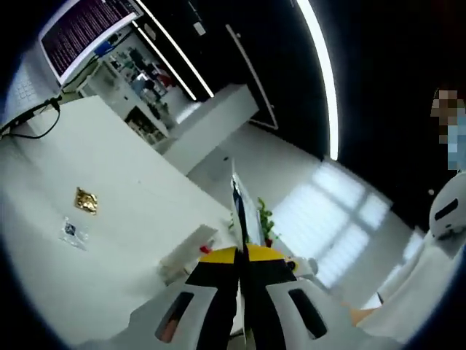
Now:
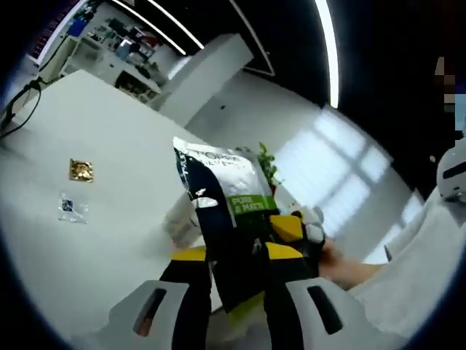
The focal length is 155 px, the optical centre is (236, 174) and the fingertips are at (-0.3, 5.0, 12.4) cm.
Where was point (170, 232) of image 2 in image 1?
[162, 276]
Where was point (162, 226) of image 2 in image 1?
[156, 269]
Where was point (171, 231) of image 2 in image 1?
[164, 275]
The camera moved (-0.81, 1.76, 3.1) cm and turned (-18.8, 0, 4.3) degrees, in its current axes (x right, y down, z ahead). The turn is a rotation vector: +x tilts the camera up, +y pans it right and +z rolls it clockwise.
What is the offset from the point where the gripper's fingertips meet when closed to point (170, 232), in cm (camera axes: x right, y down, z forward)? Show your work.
Same point in image 1: (162, 276)
Lens distortion: too large to triangulate
Depth by eye ≈ 31.2 cm
Right of the camera ≈ -15.1 cm
Down from the camera ≈ 13.4 cm
Offset = (right, down, depth) - fingertips = (-15.1, 13.4, 31.2) - (-0.3, 5.0, 12.4) = (-14.8, 8.4, 18.8) cm
Between the fingers? no
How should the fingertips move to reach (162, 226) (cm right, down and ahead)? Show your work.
Same point in image 1: (156, 269)
Lens distortion: too large to triangulate
Depth by eye ≈ 31.3 cm
Right of the camera ≈ -16.9 cm
Down from the camera ≈ 12.0 cm
Offset = (right, down, depth) - fingertips = (-16.9, 12.0, 31.3) - (-0.3, 5.0, 12.4) = (-16.6, 7.0, 18.9) cm
Between the fingers? no
